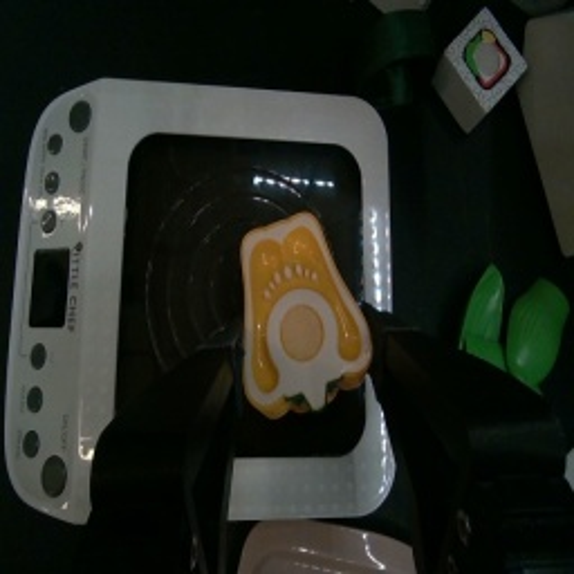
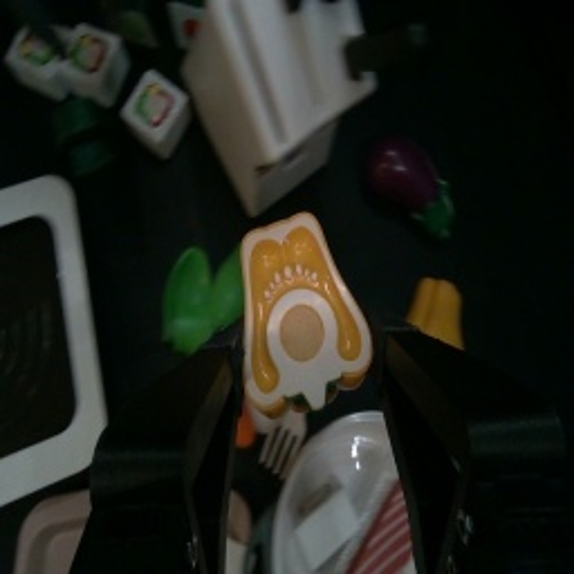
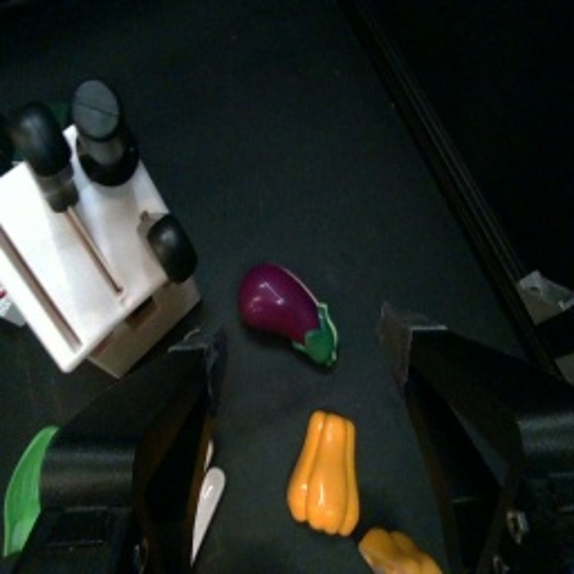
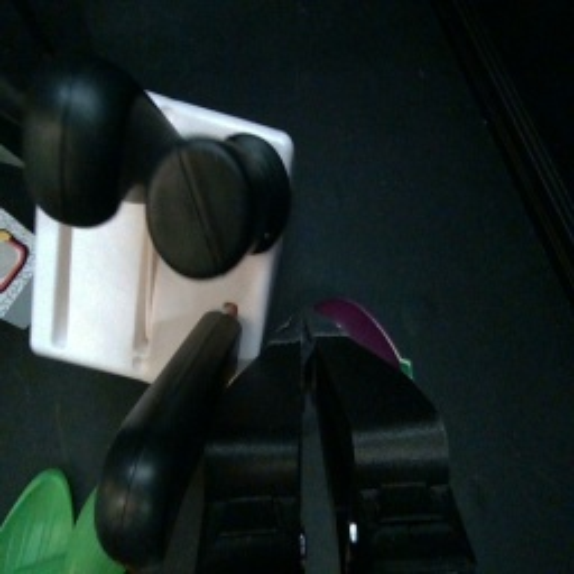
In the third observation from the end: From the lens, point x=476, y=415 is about 7.4 cm away.
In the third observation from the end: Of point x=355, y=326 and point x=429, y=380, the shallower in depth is point x=429, y=380.
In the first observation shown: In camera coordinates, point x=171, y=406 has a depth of 8.2 cm.
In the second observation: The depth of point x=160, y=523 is 6.8 cm.
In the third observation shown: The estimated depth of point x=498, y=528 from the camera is 8.1 cm.
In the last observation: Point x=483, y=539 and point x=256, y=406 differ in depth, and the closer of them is point x=256, y=406.
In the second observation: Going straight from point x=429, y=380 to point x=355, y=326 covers 4.0 cm.
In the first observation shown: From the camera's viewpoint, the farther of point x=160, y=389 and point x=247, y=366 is point x=247, y=366.
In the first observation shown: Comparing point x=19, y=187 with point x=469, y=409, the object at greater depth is point x=19, y=187.
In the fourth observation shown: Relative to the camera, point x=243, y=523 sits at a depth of 6.8 cm.
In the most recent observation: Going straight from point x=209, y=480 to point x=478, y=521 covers 20.6 cm.
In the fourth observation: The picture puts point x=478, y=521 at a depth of 20.9 cm.
